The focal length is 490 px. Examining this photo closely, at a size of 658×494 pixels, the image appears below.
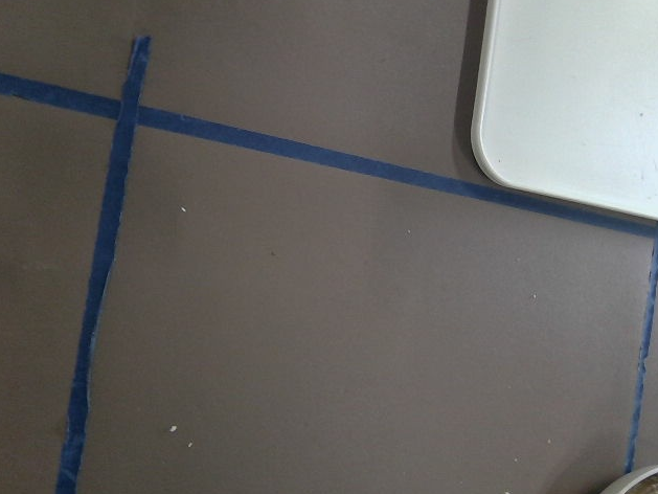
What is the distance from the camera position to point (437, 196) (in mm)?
310

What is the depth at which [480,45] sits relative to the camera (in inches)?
12.54

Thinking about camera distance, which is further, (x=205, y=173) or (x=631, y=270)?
(x=631, y=270)

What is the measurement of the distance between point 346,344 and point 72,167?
174 mm

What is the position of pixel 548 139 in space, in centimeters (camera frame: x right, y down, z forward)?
(15.2, -7.4, 33.8)

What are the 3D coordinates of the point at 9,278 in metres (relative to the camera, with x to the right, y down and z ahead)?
(-0.148, 0.015, 0.225)

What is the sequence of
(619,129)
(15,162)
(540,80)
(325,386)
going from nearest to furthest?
(15,162) → (325,386) → (540,80) → (619,129)

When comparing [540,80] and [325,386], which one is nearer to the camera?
[325,386]

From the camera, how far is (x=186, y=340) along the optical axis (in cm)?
25.5

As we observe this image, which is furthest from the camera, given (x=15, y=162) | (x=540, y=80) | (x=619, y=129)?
(x=619, y=129)

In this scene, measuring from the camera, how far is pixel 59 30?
229 mm

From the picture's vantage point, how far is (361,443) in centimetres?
29.6

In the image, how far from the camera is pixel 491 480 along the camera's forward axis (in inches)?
13.14

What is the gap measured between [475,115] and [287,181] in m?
0.132

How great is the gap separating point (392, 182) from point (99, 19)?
0.177 metres

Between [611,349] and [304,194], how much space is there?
273mm

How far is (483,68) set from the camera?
1.034 ft

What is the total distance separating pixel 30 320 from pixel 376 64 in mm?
230

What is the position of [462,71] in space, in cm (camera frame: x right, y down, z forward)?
(8.6, -11.3, 31.4)

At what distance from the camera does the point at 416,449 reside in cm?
31.0

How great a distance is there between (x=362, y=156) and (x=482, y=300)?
0.128m

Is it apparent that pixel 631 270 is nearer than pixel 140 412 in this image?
No

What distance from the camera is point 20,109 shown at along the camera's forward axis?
224 millimetres
